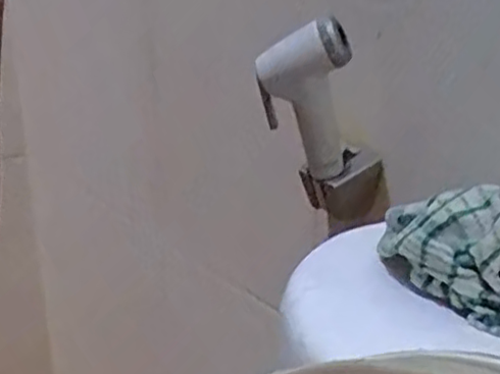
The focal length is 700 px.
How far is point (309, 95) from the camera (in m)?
0.451
